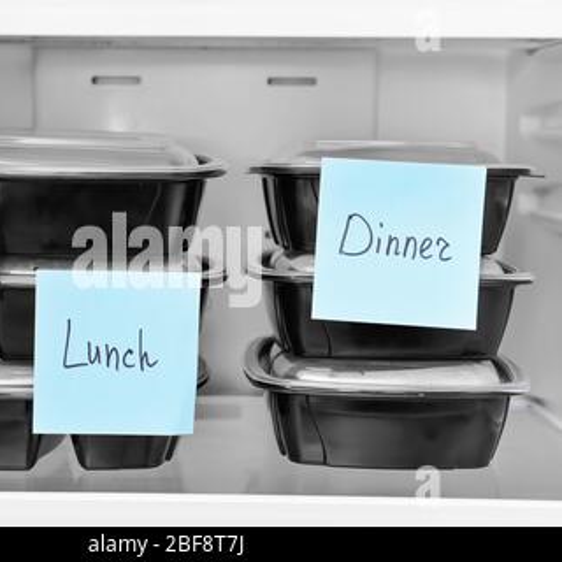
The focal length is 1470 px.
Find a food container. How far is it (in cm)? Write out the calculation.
Pixel: (385, 410)
Endpoints: (252, 381), (504, 417)
Size in pixels = √((504 − 252)² + (417 − 381)²) = 255 px
Physical size ≈ 12.6 cm
Depth = focal length × physical size / size in pixels = 1470 × 12.6 / 255 = 72.6 cm
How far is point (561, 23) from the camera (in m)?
0.684
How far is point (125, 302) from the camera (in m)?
0.714
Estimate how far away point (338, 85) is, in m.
0.893
